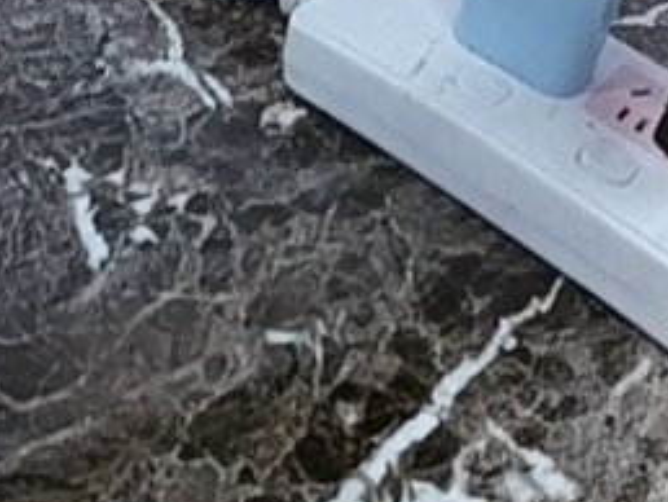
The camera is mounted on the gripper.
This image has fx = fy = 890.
lens-to-spot at (280, 192) distance: 0.252 meters
the spot at (203, 345) distance from the spot at (280, 192): 0.057 meters
depth to the spot at (226, 355): 0.214 meters
the spot at (379, 392) z distance from camera: 0.213 meters
the spot at (190, 340) camera depth: 0.216 meters
the spot at (203, 345) depth from viewpoint: 0.215 meters
the spot at (627, 195) depth value: 0.226 meters
